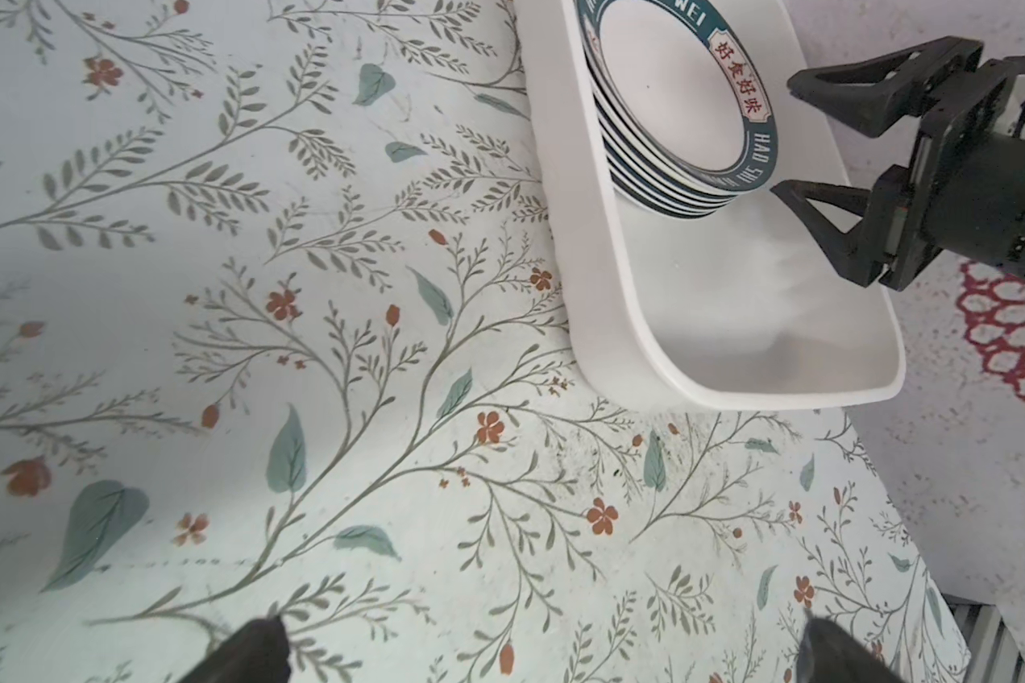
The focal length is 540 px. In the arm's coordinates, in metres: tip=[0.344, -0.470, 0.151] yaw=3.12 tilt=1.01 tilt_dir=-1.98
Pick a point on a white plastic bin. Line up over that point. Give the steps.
White plastic bin: pixel (735, 329)
Going straight down, the gripper lands at: (351, 624)
Error right in the picture ~ 0.238 m
Error up in the picture ~ 0.172 m
Picture right, in the arm's axes = (cos(yaw), sin(yaw)) = (cos(3.12), sin(3.12)) = (-1.000, 0.022)
Picture up, in the arm's axes = (-sin(yaw), cos(yaw)) = (-0.022, -1.000)
Move = error right * picture right + error up * picture up = 0.238 * (-1.000, 0.022) + 0.172 * (-0.022, -1.000) = (-0.242, -0.167) m
New position = tip + move = (0.344, -0.470) + (-0.242, -0.167) = (0.102, -0.637) m
Distance to move = sqrt((-0.242)**2 + (-0.167)**2) = 0.294 m
Lined up before the move (within 0.02 m)? 0.294 >= 0.02, so no
